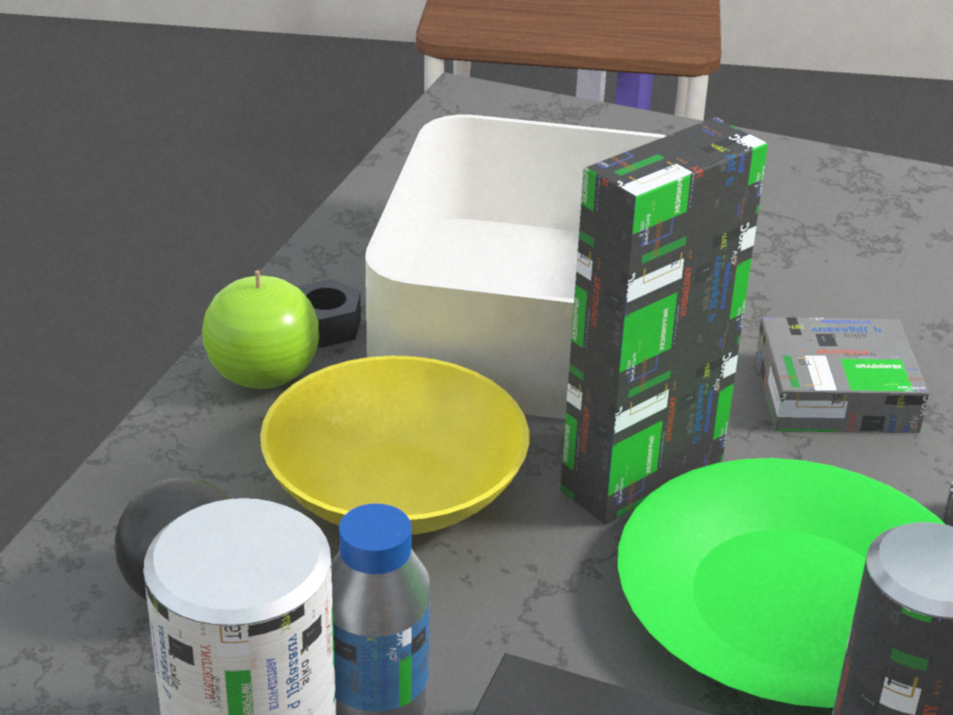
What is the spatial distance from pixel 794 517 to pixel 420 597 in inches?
9.41

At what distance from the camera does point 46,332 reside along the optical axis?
8.292 ft

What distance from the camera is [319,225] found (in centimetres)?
108.3

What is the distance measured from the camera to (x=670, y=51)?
2.333 metres

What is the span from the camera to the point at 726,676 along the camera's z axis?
733 mm

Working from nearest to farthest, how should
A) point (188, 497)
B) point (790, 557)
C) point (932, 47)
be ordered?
point (188, 497) < point (790, 557) < point (932, 47)

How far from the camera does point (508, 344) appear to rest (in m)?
0.895

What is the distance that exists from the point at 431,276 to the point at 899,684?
0.474 metres

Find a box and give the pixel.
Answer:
[840,375]

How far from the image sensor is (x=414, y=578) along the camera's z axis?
2.269 ft

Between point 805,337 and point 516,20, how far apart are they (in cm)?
155.1

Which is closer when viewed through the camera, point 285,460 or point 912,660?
point 912,660

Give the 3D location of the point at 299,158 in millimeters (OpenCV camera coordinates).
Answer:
(-324, -363, 3008)

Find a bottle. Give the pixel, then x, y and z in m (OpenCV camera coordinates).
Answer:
(379, 615), at (-0.040, 0.107, 0.684)

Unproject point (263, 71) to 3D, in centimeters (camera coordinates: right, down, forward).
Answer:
(-42.7, -57.5, 330.6)

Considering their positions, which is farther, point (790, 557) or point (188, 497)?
point (790, 557)

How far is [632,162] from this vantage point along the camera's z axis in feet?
2.490

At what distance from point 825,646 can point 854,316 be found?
29.7cm

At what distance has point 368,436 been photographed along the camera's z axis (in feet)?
2.919
